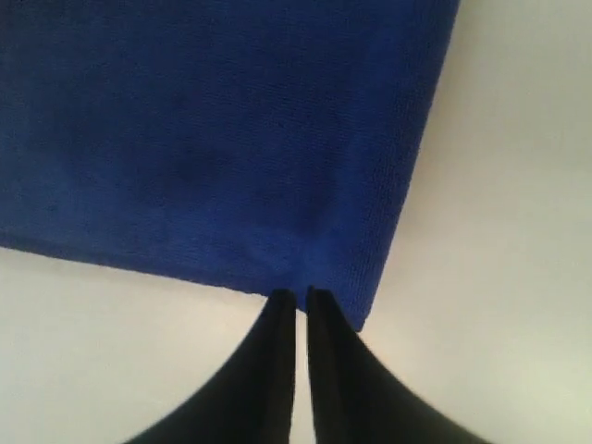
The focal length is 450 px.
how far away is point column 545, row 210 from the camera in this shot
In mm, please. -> 172 mm.
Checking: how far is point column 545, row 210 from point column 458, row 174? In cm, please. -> 3.5 cm.
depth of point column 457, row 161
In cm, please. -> 17.2 cm.
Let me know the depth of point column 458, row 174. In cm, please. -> 17.3 cm.
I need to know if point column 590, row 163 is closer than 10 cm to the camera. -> No.
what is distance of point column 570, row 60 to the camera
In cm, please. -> 16.4 cm.
